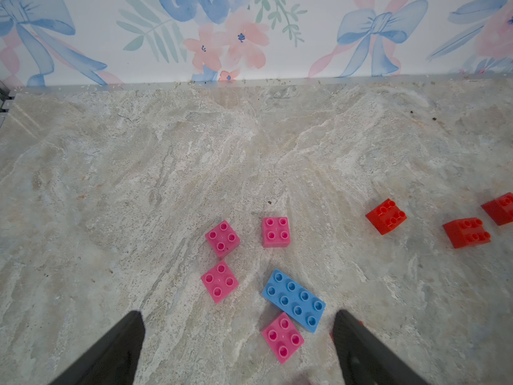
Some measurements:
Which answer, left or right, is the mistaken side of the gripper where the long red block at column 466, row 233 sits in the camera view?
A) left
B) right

A)

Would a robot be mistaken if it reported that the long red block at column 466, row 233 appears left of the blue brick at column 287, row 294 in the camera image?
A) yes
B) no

A)

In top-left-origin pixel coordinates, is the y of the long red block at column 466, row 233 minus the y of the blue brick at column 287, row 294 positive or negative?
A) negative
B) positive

A)

